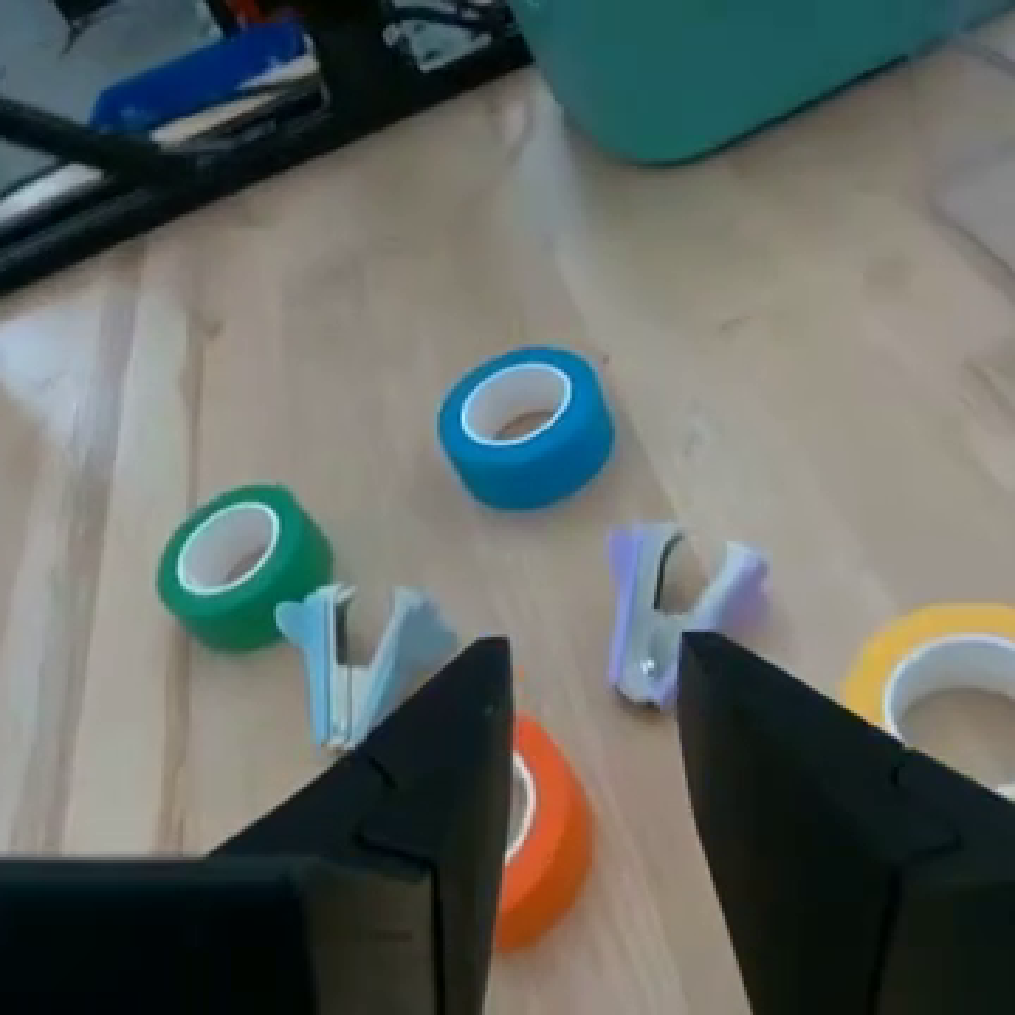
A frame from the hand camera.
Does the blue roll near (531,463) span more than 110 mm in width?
No
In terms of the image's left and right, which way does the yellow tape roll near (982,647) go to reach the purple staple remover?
Left
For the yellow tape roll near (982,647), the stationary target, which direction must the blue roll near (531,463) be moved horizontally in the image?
Right
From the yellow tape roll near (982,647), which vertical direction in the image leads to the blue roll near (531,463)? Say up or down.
Up
